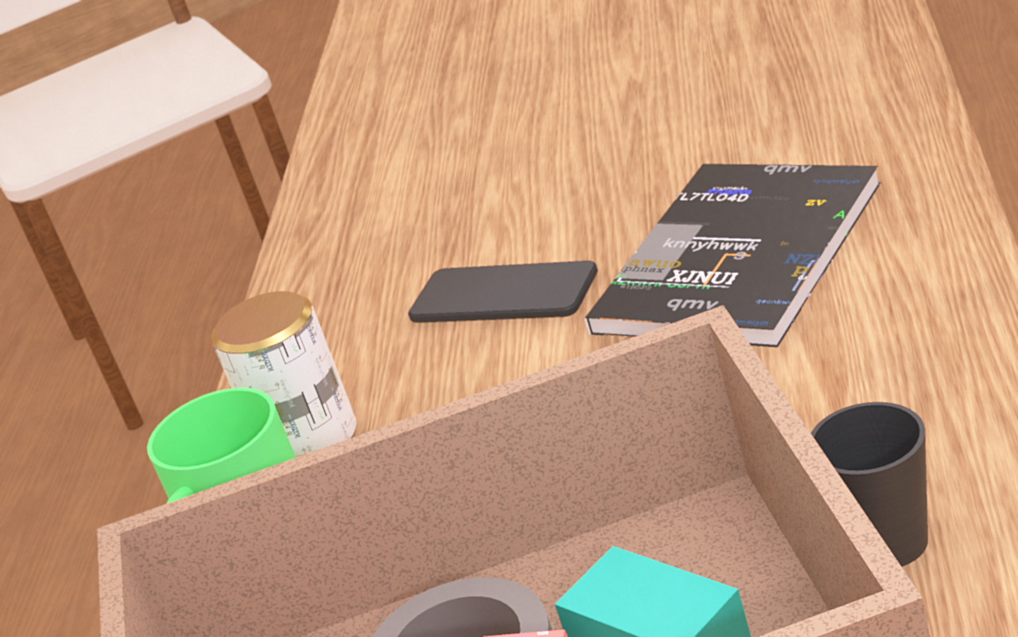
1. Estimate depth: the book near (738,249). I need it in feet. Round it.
The book near (738,249) sits 5 ft from the camera.
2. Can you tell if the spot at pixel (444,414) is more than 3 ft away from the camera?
Yes
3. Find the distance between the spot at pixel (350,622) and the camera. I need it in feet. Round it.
Looking through the camera, the spot at pixel (350,622) is about 4 ft away.
